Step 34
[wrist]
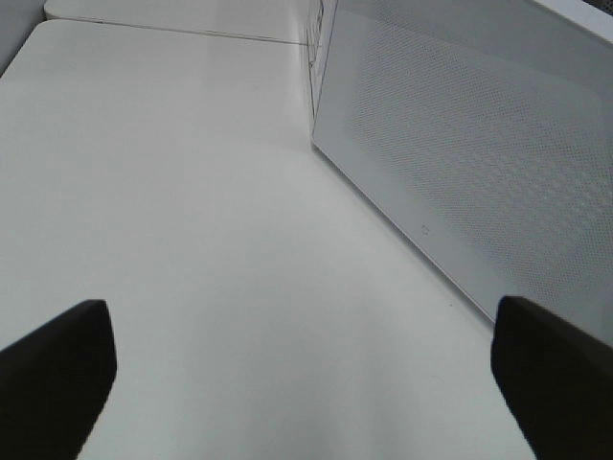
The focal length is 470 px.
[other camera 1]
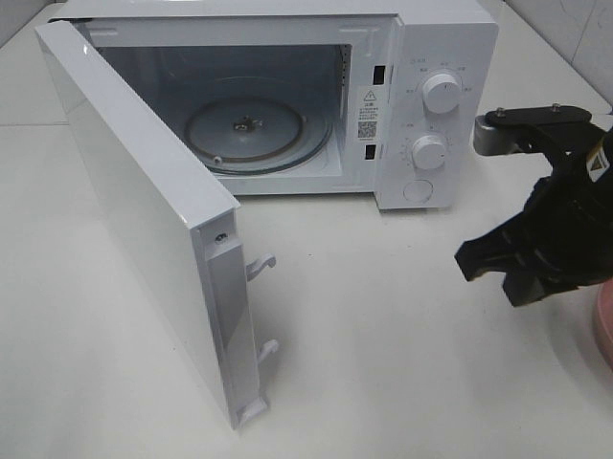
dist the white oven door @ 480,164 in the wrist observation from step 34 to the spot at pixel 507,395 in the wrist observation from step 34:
252 millimetres.
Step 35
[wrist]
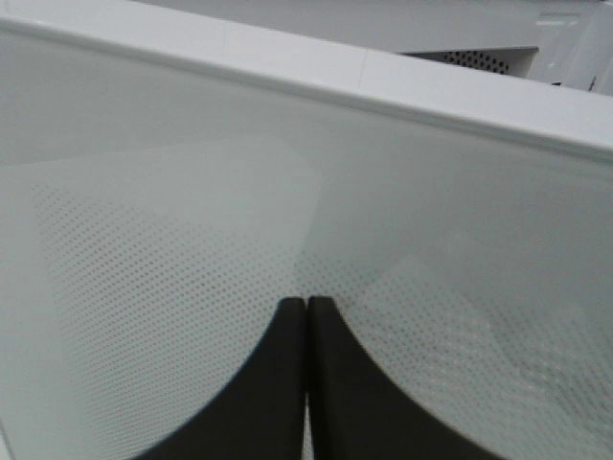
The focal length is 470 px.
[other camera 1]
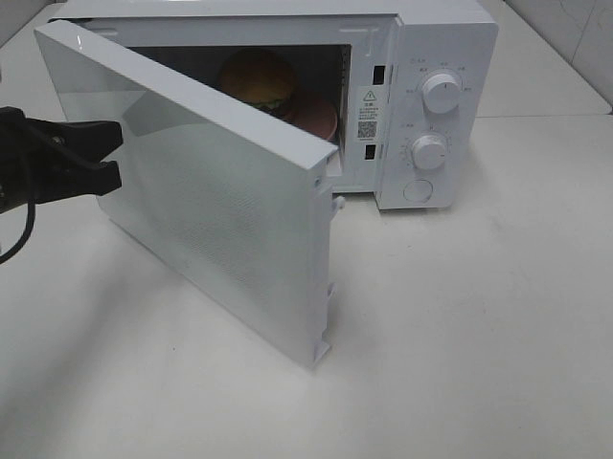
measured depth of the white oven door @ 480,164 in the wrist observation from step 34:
342 millimetres.
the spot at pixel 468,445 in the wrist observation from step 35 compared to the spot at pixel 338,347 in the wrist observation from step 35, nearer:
The spot at pixel 468,445 in the wrist observation from step 35.
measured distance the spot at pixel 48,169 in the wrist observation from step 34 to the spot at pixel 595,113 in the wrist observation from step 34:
447 millimetres.
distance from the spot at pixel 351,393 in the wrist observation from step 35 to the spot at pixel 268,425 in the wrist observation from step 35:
15 millimetres.
